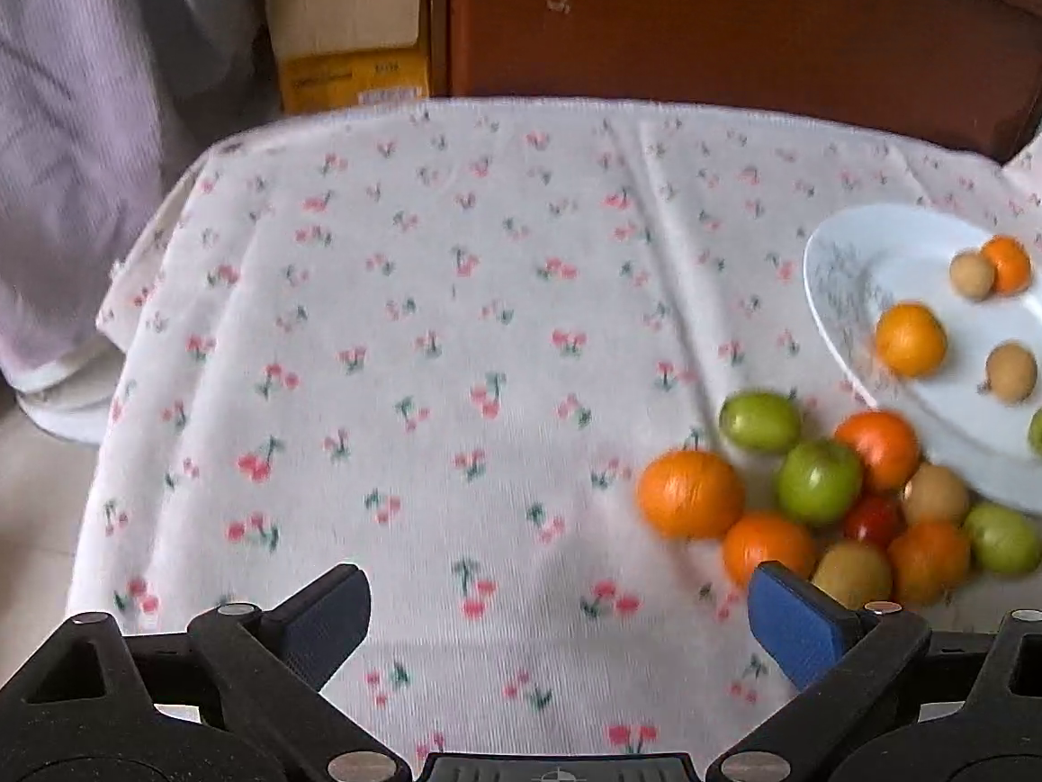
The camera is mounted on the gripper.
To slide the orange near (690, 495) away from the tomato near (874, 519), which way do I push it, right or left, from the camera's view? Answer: left
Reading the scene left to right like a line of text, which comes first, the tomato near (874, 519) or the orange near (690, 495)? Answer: the orange
